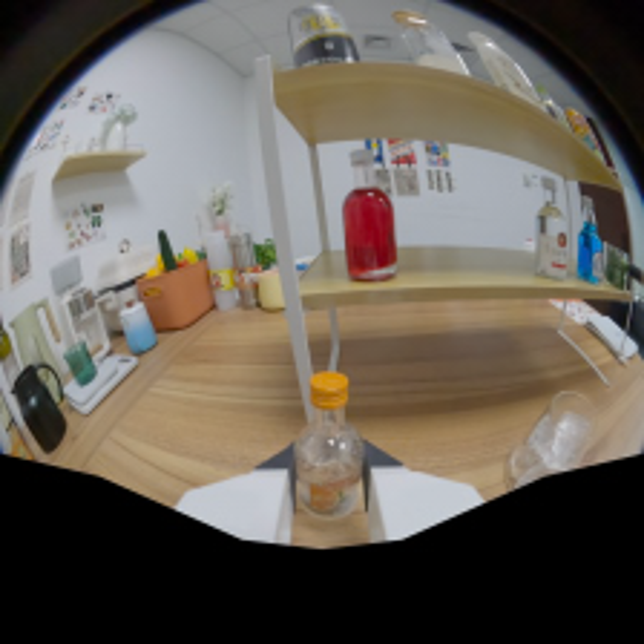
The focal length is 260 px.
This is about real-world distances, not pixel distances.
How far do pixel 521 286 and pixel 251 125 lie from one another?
2303 millimetres

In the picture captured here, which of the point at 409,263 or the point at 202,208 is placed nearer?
the point at 409,263

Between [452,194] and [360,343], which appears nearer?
[360,343]

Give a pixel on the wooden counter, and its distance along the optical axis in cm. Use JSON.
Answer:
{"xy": [432, 380], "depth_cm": 30.3}

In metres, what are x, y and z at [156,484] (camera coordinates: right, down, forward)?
(-0.176, 0.171, 0.178)

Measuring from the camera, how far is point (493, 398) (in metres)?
0.248

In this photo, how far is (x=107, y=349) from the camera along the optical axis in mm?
450

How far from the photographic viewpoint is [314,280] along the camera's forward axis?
7.91 inches

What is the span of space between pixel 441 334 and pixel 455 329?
0.134 ft

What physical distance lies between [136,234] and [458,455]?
1.131 meters

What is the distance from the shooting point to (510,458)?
0.509ft

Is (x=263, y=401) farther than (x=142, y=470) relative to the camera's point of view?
Yes

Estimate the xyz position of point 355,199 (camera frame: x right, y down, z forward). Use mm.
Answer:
(23, -85, 157)

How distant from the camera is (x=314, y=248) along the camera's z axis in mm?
1969

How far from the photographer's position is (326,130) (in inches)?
8.98

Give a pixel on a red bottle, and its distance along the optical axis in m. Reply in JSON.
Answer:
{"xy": [369, 225], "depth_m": 0.159}

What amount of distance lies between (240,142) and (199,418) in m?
2.042

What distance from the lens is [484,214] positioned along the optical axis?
63.89 inches

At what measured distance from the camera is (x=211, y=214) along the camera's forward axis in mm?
1226

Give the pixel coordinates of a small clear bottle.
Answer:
(329,464)
